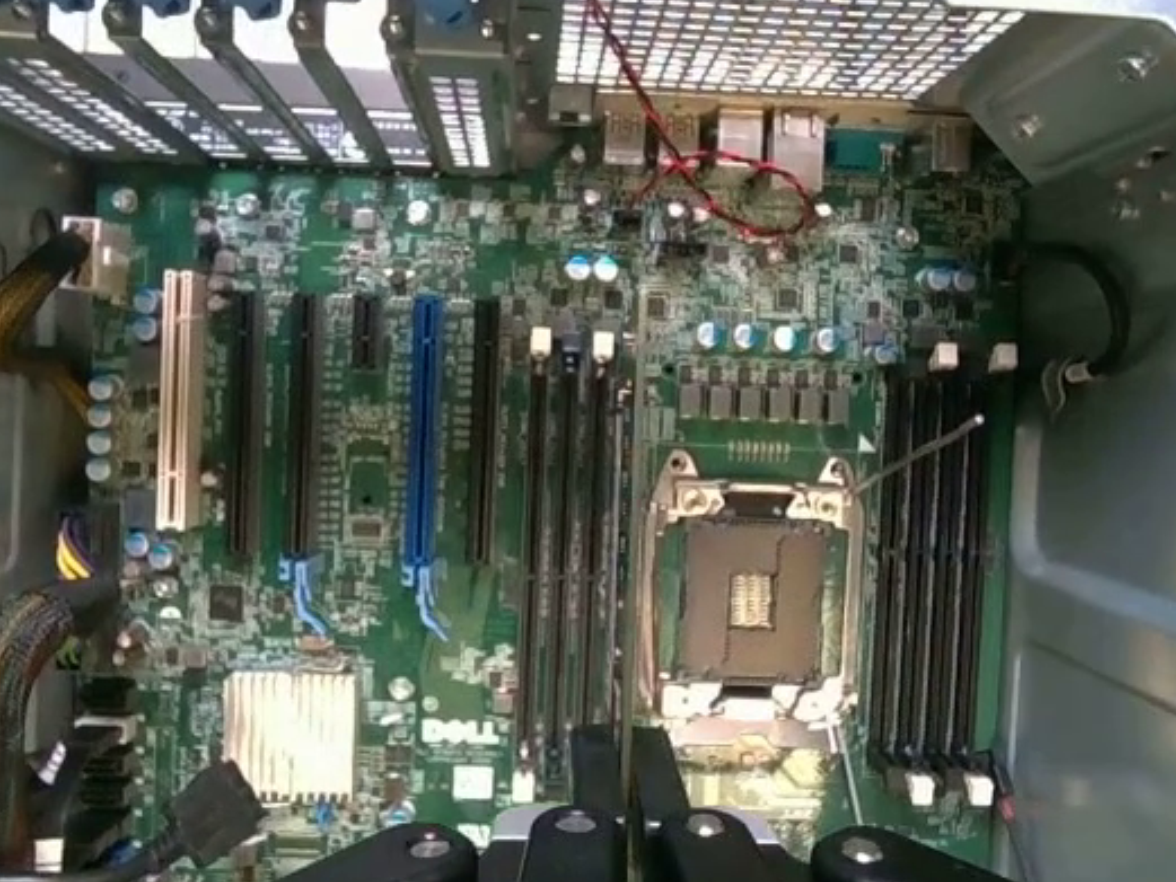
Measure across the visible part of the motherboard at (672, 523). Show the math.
Actual size ≈ 30.7 cm
Edges: (123, 555), (1004, 504)
Size in the image = √((1004 − 123)² + (555 − 504)²) = 882 px
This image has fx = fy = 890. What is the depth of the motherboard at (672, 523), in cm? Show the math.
Distance = focal length × actual size ÷ size in the image = 890 × 30.7 ÷ 882 = 31.0 cm
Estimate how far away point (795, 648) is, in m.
0.312
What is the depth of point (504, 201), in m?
0.308
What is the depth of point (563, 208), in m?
0.308
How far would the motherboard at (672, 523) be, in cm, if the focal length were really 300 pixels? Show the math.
Distance = focal length × actual size ÷ size in the image = 300 × 30.7 ÷ 882 = 10.4 cm
